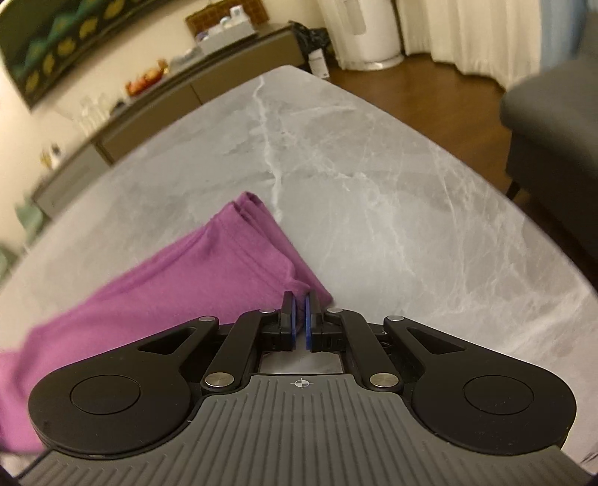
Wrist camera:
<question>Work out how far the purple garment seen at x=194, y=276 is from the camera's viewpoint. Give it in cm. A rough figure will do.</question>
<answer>About 18 centimetres</answer>
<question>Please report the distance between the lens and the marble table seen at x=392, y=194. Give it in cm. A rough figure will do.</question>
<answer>About 21 centimetres</answer>
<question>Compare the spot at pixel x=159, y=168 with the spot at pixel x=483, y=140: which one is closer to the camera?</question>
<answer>The spot at pixel x=159, y=168</answer>
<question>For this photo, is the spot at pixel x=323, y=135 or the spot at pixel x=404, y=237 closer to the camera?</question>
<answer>The spot at pixel x=404, y=237</answer>
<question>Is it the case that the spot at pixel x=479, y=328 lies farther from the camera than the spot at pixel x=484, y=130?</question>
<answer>No</answer>
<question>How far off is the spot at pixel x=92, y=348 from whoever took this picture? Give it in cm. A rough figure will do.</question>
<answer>About 16 centimetres</answer>
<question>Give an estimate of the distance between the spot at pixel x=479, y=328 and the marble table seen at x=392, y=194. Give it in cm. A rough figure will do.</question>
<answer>About 12 centimetres</answer>
